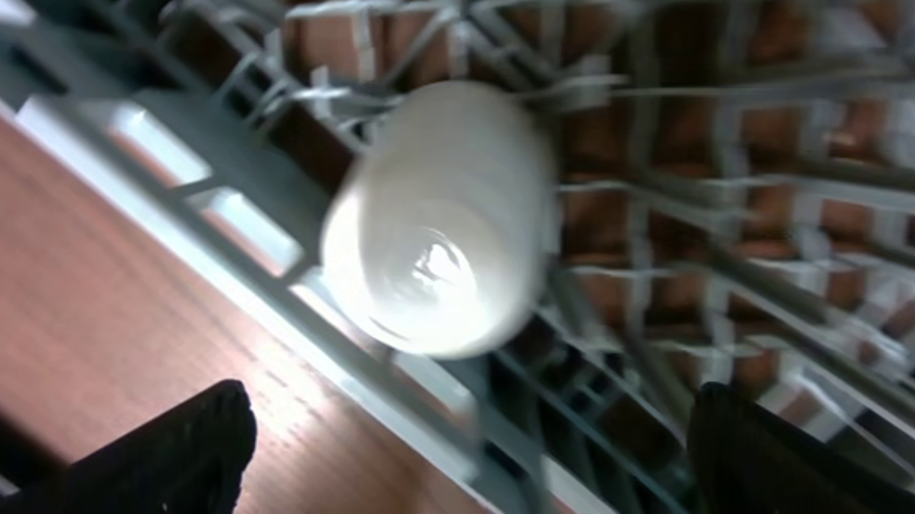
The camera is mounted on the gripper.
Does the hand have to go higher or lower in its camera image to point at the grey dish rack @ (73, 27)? Up, as the camera sees it.
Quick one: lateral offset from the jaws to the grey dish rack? About 13.7 cm left, I think.
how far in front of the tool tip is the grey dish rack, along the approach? Roughly 12.0 cm ahead of the tips.
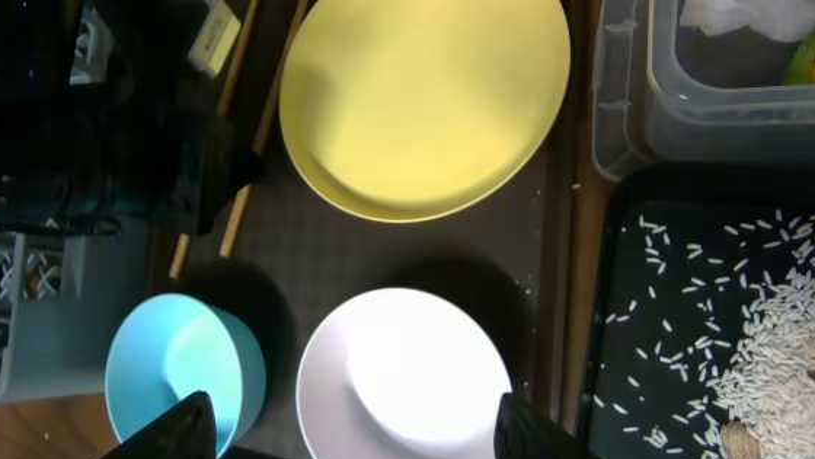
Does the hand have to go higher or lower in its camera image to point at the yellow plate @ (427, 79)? Up, as the camera sees it.
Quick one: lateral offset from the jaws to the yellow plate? About 4.9 cm right, I think.
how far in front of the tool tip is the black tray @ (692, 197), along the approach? Roughly 16.4 cm ahead of the tips.
